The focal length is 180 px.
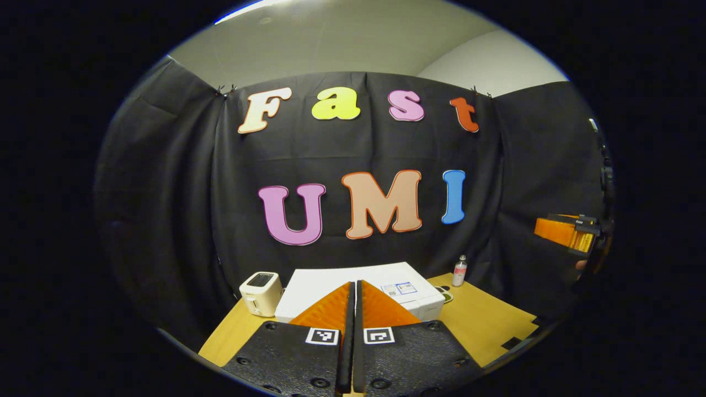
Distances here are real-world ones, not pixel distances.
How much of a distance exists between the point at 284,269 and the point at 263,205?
1.108 feet

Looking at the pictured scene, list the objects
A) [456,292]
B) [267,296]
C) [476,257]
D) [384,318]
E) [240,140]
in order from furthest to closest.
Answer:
[476,257] → [240,140] → [456,292] → [267,296] → [384,318]

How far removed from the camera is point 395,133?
2.376 ft

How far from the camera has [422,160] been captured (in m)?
0.727

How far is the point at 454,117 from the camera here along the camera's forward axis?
0.749m

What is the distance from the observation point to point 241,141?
0.704m

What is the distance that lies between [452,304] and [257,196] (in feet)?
3.233

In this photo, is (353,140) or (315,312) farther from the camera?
(353,140)

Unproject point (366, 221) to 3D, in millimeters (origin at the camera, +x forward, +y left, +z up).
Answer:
(707, -55, -93)

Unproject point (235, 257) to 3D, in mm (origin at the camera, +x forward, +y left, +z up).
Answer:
(675, 563, -307)

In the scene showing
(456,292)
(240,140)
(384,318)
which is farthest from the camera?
(240,140)

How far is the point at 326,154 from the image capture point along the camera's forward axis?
0.733 meters

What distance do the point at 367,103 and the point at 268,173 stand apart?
1.966 ft

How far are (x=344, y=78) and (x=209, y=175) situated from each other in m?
0.937

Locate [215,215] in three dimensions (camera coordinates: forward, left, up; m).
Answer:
(0.658, 0.659, -0.075)

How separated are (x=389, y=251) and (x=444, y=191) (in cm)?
40.8

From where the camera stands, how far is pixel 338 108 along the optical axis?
756mm

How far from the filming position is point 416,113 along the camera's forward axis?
733mm

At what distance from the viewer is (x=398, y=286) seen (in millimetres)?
401

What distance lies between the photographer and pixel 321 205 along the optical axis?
0.716 meters

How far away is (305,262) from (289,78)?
3.717ft

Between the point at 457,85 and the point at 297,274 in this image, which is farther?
the point at 457,85

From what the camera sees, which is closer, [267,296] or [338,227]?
[267,296]
